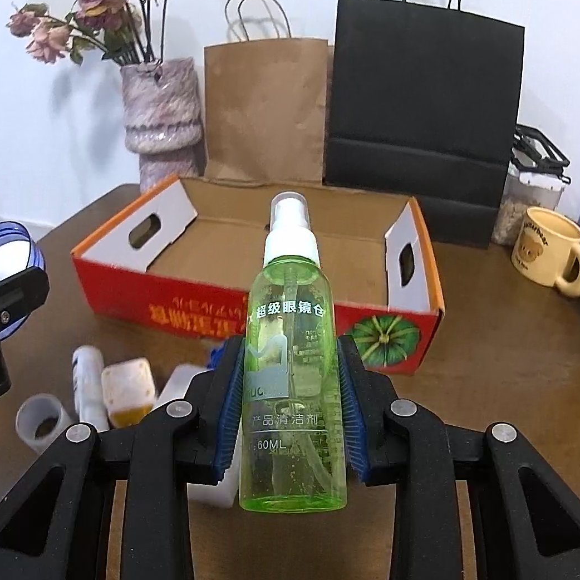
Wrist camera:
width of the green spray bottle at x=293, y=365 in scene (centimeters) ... 2.9
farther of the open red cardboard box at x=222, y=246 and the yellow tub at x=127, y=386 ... open red cardboard box
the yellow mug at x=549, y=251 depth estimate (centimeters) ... 34.2
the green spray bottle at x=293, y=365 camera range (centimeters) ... 9.4
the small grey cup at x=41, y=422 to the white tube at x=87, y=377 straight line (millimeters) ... 64
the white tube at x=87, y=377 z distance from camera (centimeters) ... 21.0
